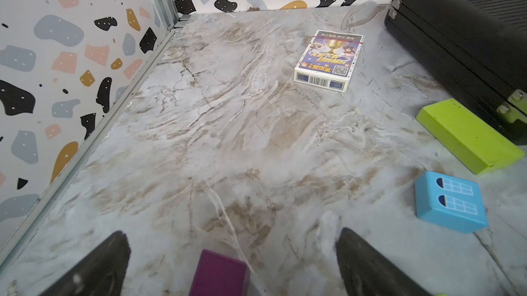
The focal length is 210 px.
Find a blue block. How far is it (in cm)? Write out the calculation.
Position in the image: (450, 205)
Edge pixels: (445, 226), (458, 178)
Size in pixels = sqrt((458 - 445)^2 + (226 - 178)^2) = 50 px
Real size: about 3.3 cm
Depth = focal length * real size / size in pixels = 210 * 3.3 / 50 = 13.9 cm
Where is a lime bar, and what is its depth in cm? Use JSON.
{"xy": [479, 138], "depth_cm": 16.5}
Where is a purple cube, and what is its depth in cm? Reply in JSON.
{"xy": [222, 275], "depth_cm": 12.3}
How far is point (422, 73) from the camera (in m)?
0.235
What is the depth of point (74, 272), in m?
0.070
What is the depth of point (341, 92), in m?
0.236
